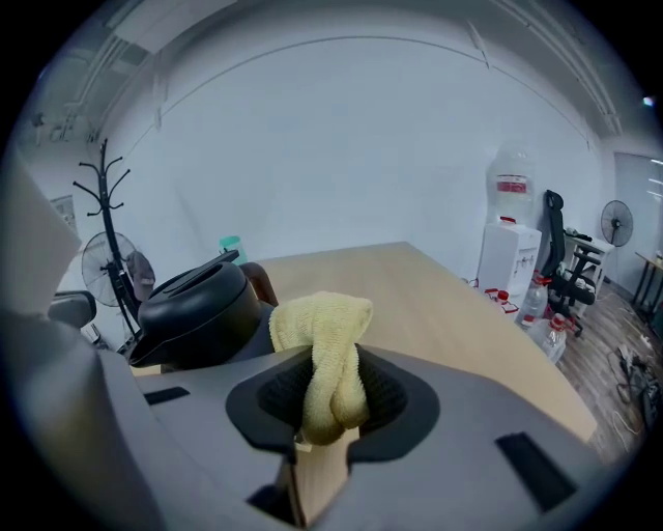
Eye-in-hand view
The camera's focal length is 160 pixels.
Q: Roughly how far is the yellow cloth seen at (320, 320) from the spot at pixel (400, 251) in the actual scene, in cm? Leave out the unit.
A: 76.1
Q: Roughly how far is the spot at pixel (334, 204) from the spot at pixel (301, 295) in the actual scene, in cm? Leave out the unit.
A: 60.9
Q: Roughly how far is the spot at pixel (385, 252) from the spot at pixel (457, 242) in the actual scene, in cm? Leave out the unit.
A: 60.5
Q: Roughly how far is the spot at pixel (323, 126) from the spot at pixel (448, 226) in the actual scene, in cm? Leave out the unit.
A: 98.2
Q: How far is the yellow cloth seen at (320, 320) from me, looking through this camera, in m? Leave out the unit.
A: 0.102
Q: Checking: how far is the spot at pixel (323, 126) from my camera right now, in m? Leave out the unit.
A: 0.727
